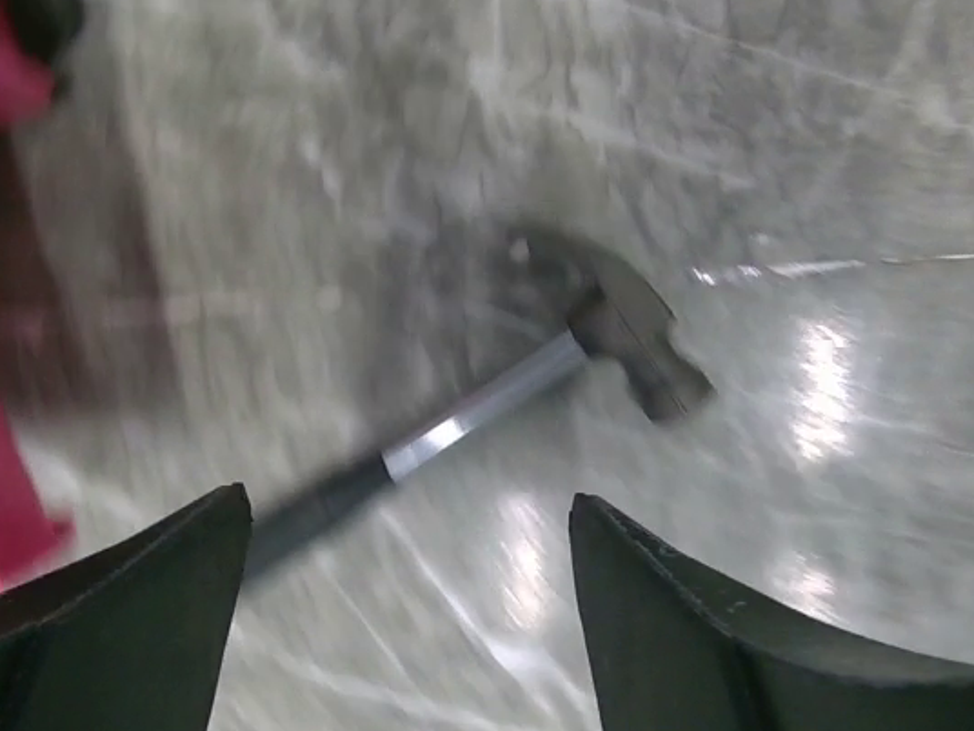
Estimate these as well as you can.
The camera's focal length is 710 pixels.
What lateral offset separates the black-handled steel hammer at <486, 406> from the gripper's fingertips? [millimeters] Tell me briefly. It comes to 19 mm right.
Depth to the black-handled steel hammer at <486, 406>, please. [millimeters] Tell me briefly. I'd say 203 mm.
